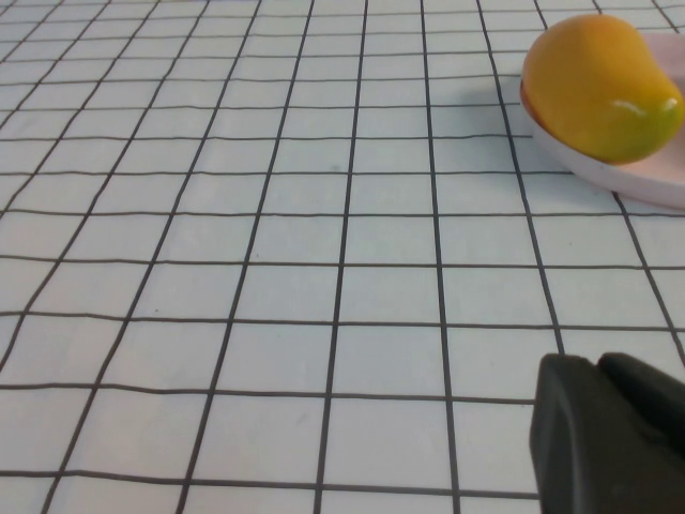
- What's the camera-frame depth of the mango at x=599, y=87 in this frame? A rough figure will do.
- Maybe 13 inches.
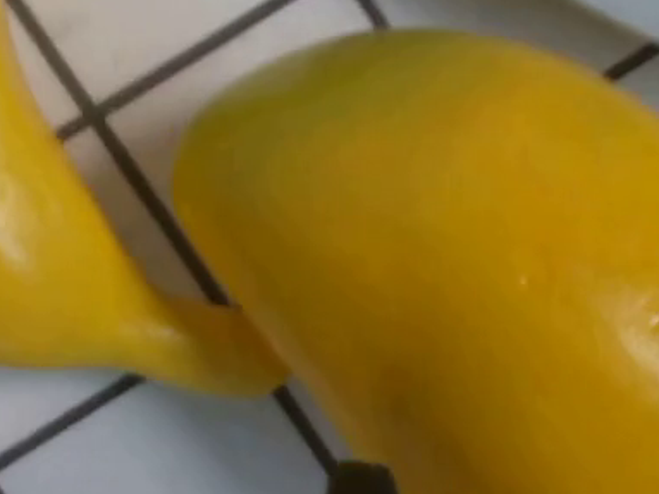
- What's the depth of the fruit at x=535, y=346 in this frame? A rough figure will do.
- Maybe 5 inches.
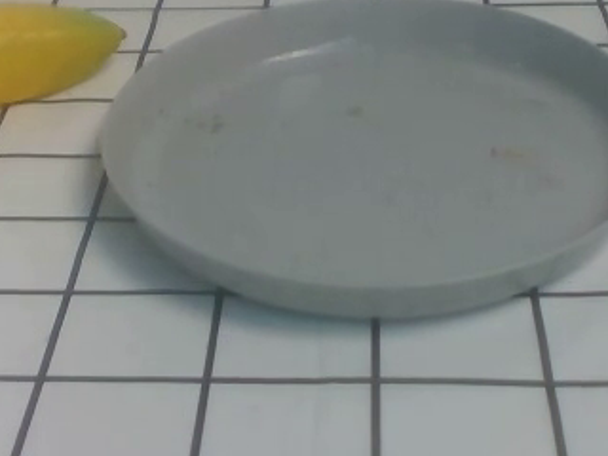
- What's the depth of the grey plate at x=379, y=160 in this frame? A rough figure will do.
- Maybe 17 inches.
